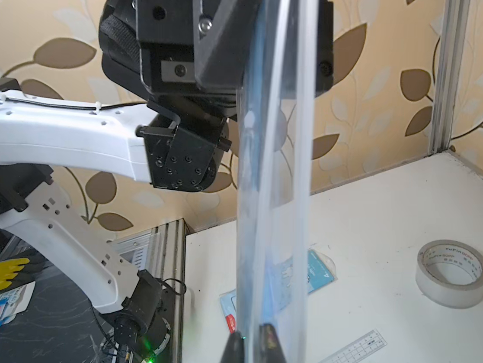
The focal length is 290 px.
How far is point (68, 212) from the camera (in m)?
0.38
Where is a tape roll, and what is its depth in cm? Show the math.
Pixel: (449, 264)
Opposite edges: (442, 305), (460, 242)
Size in pixels = √((460 - 442)² + (305 - 242)²) = 66 px
True size ≈ 10.3 cm
Distance from the camera = focal length × true size / size in pixels = 290 × 10.3 / 66 = 45.3 cm
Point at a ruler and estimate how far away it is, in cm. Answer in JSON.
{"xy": [369, 343], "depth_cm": 45.0}
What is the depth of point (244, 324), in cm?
9.4
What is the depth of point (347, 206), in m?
0.69
